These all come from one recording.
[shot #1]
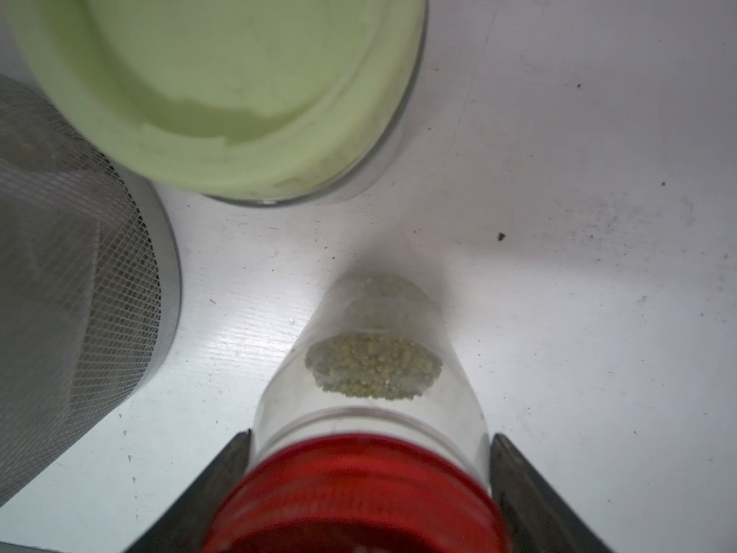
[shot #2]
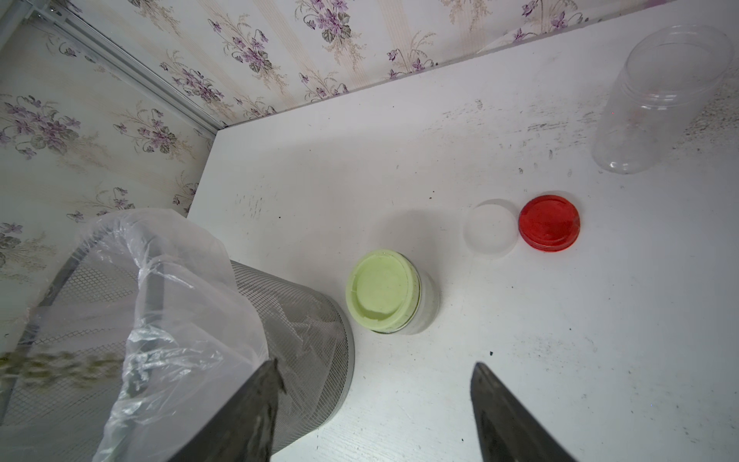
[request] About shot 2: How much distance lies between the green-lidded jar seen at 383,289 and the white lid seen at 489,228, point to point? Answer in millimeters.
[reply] 169 mm
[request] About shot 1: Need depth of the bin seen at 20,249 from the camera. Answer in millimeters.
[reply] 107 mm
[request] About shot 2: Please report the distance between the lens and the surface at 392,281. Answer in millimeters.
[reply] 274 mm
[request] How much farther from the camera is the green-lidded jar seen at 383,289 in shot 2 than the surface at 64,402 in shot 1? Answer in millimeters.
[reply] 149 mm
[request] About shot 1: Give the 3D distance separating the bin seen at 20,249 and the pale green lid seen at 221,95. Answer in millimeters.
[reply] 102 mm
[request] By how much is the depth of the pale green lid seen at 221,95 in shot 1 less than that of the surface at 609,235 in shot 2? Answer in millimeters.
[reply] 223 mm
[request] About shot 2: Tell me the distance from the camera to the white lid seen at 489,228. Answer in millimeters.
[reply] 342 mm
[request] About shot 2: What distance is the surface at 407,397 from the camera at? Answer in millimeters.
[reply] 327 mm
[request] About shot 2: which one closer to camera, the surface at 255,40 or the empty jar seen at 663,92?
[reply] the empty jar seen at 663,92
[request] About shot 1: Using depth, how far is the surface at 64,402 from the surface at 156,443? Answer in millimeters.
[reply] 98 mm
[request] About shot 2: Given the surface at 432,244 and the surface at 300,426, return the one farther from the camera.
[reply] the surface at 432,244
